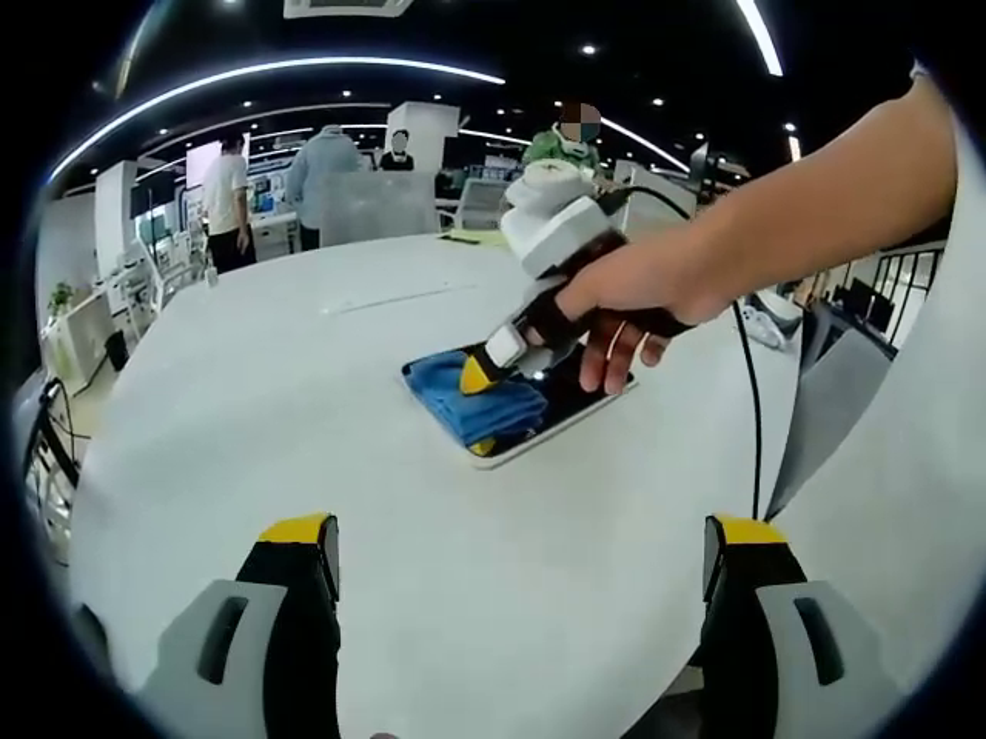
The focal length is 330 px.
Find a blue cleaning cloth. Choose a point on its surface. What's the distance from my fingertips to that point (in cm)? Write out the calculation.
Where the fingertips would meet: pixel (505, 502), depth ~ 12.4 cm
Blue cleaning cloth: pixel (509, 408), depth ~ 27.7 cm
Forward = object depth - fingertip depth = 27.7 - 12.4 = 15.3 cm
Right of the fingertips ~ 0.0 cm
Down from the fingertips ~ -2.4 cm
Total distance = sqrt(forward**2 + right**2 + down**2) = sqrt(15.3**2 + 0.0**2 + (-2.4)**2) = 15.5 cm
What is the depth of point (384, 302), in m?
0.503
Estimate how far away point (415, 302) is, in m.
0.513
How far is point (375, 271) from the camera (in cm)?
65.3
